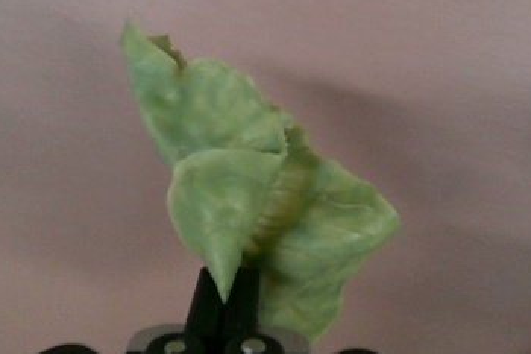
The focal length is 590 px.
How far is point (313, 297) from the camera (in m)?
0.16
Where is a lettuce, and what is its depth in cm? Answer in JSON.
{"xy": [255, 201], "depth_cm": 14.8}
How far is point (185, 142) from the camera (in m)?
0.16
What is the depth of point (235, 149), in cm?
14.9
